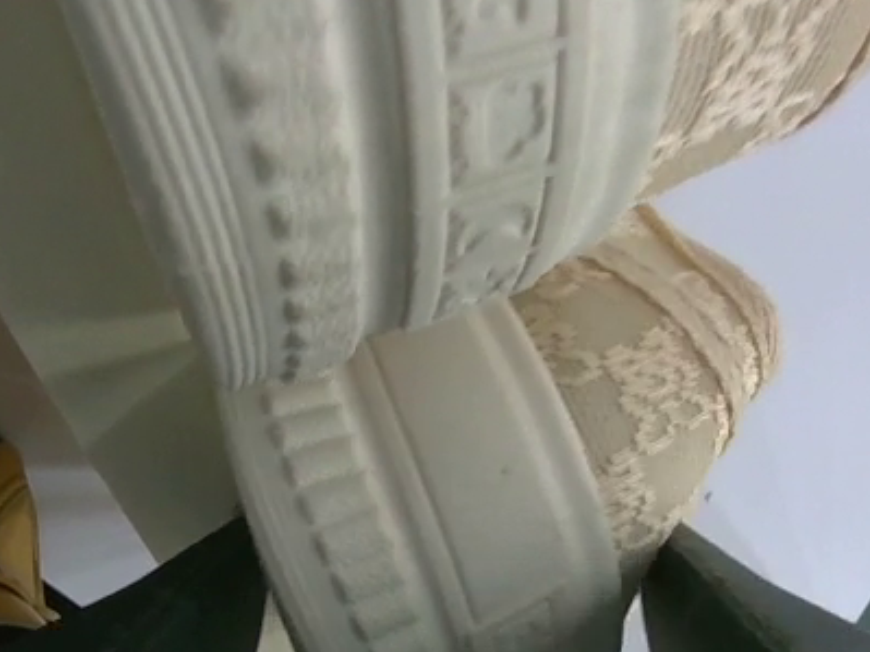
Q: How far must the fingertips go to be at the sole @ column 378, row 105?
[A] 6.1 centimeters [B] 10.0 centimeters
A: [B] 10.0 centimeters
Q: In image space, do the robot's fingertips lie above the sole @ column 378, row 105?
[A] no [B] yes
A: [A] no
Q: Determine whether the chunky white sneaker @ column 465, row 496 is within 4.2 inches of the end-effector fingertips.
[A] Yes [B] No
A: [A] Yes
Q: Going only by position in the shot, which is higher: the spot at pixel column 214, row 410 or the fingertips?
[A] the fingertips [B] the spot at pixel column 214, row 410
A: [B] the spot at pixel column 214, row 410
